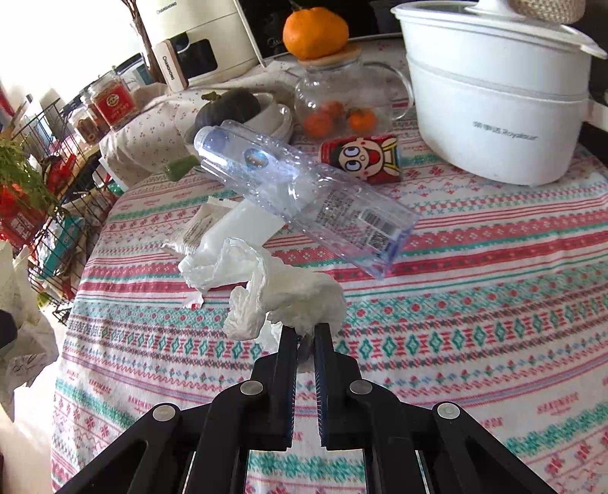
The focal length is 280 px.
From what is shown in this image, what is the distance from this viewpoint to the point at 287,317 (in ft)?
0.324

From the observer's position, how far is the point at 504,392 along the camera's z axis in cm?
14.7

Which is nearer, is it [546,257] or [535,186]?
[546,257]

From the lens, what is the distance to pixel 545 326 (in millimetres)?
160

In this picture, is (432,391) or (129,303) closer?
(432,391)

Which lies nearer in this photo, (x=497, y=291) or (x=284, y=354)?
(x=284, y=354)

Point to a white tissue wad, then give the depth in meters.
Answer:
(300, 300), 0.102 meters

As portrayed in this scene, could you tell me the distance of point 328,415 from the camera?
58 millimetres

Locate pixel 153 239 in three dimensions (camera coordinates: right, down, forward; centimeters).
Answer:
(-21.9, -2.4, 36.7)

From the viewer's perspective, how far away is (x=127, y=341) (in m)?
0.265

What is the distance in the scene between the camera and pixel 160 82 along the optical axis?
0.568m

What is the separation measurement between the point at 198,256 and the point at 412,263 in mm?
197

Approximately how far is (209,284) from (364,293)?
14.6cm

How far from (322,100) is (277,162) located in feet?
0.580

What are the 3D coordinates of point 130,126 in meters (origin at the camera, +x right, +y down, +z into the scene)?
(-0.416, -0.307, 0.529)

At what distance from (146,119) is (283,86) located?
13.92 inches

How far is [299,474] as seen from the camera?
0.155m

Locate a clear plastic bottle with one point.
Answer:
(304,198)

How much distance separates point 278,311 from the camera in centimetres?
9.9
